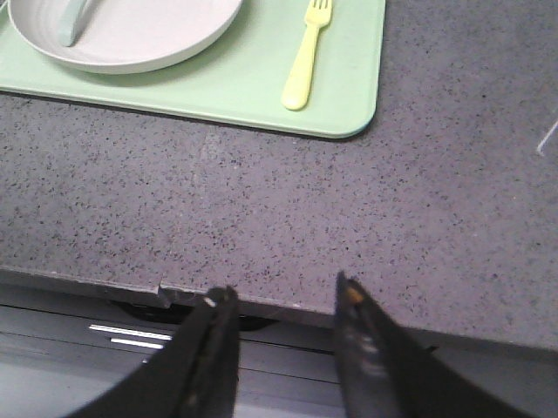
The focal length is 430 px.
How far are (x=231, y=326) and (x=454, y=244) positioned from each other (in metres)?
0.251

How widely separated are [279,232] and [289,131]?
0.090m

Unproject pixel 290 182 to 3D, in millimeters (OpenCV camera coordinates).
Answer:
(12, -13, 339)

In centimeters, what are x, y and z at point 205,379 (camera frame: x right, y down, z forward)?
(-1.4, 3.5, 8.3)

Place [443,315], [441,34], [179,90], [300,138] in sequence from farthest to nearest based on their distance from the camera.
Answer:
1. [441,34]
2. [179,90]
3. [300,138]
4. [443,315]

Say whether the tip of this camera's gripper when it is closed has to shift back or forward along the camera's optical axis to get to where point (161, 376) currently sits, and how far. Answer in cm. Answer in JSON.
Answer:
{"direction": "back", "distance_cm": 4.0}

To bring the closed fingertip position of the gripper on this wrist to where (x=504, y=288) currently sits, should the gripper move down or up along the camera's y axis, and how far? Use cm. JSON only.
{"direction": "down", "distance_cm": 2.9}

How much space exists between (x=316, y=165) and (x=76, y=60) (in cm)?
22.1

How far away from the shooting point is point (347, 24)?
42.9cm

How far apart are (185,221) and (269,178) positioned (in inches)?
2.90

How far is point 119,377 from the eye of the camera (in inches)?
2.86

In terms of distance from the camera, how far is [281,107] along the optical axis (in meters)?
0.375

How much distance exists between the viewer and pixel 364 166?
34.6cm

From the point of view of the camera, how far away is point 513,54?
40.7cm

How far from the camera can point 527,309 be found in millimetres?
287

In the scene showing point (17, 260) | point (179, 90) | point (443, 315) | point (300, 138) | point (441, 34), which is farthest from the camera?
point (441, 34)

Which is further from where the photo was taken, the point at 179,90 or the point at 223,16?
the point at 223,16

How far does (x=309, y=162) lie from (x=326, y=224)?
57 mm

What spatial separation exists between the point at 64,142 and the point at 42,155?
0.79 inches

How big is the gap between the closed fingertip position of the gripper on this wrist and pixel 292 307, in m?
0.178

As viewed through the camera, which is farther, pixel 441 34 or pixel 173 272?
pixel 441 34

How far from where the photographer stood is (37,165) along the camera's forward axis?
0.348 m

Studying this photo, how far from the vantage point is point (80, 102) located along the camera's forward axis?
0.383 metres

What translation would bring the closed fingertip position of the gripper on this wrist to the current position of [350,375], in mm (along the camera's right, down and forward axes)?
(14, 8, -19)

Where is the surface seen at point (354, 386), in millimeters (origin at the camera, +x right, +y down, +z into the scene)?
(17, 41, 96)

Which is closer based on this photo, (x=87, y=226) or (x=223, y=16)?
(x=87, y=226)

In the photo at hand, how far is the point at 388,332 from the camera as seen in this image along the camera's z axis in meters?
0.088
